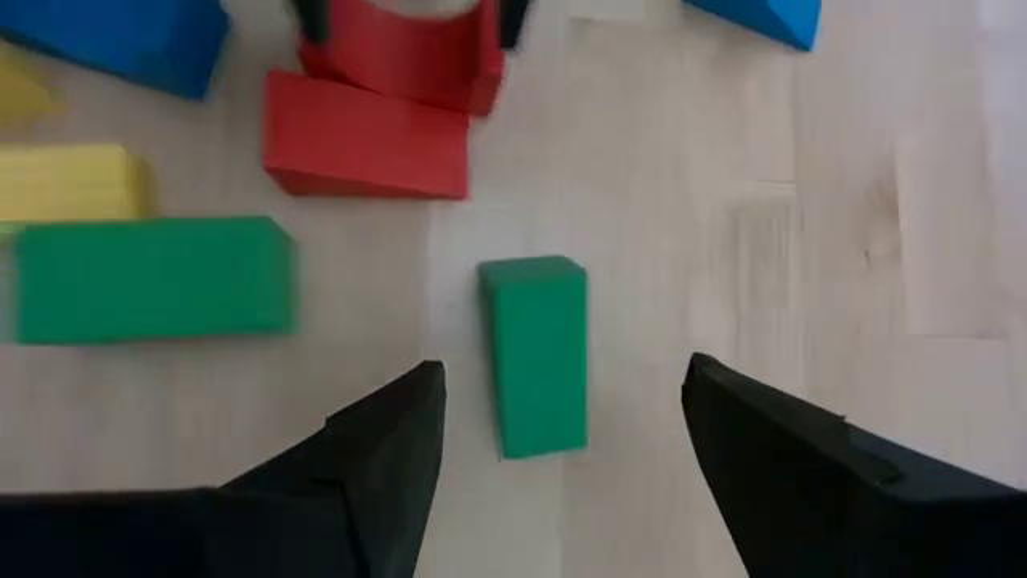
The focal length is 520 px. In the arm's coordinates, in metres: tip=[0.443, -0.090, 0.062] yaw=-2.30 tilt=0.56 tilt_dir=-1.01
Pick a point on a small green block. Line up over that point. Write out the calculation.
Small green block: at (535, 357)
Spot straight below the gripper: (524, 381)
Offset right in the image ≈ 0.003 m
Offset up in the image ≈ 0.007 m
Image right, in the arm's axes = (cos(yaw), sin(yaw)) = (cos(-2.30), sin(-2.30)) = (-0.666, -0.746)
Image up, in the arm's axes = (-sin(yaw), cos(yaw)) = (0.746, -0.666)
Move = offset right * image right + offset up * image up = 0.003 * (-0.666, -0.746) + 0.007 * (0.746, -0.666) = (0.003, -0.007) m
Goal = tip + move = (0.443, -0.090) + (0.003, -0.007) = (0.446, -0.097) m
Length of the move = sqrt(0.003^2 + (-0.007)^2) = 0.008 m
Lined up already (within 0.02 m)? 0.008 < 0.02, so yes
